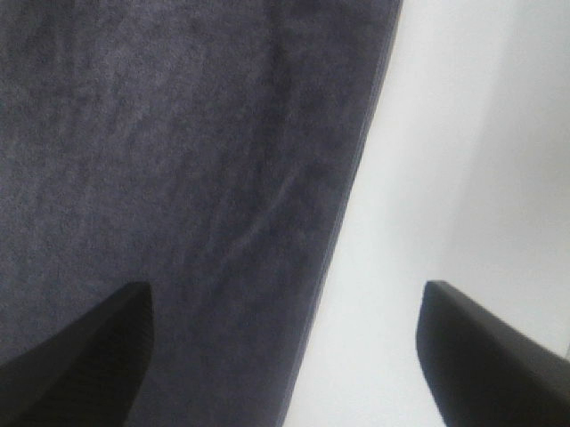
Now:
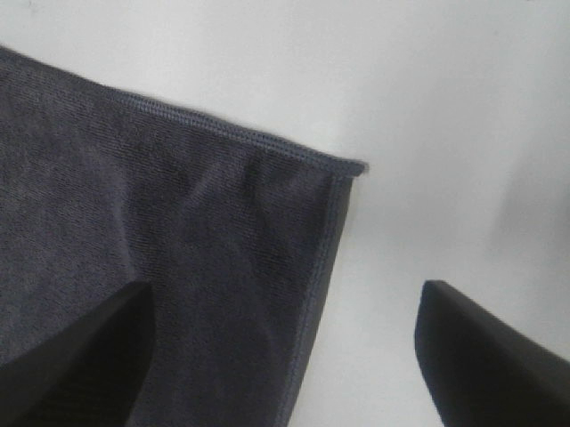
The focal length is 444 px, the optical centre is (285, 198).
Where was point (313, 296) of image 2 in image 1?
[387, 33]
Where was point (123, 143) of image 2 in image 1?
out of view
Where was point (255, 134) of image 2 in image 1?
out of view
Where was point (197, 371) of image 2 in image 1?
[296, 113]
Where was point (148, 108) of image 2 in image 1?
out of view
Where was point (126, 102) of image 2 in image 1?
out of view
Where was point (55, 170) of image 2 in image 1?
out of view
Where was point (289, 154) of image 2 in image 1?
out of view
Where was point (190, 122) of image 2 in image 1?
out of view
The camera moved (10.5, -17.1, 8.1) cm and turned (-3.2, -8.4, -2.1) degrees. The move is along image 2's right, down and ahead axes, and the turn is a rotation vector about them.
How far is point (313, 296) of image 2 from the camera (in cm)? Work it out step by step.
Same point in image 1: (387, 33)
Lens distortion: small
With the camera's turn undone = (387, 33) rotated by (3.2, 8.4, 2.1) degrees = (469, 1)
Parallax in y = 1 - 296 = -295 px
Pixels from centre = 1 - 198 = -197 px
Depth = (focal length × move down - pixels from centre × move ahead) / parallax = (444 × (-17.1) - (-197) × 8.1) / (-295) = (-7592.4 - (-1595.7)) / (-295) = -5996.7 / (-295) = 20.3 cm
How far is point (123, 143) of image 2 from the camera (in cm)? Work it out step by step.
Same point in image 1: out of view, so can't triangulate
Depth ≈ 23.7 cm
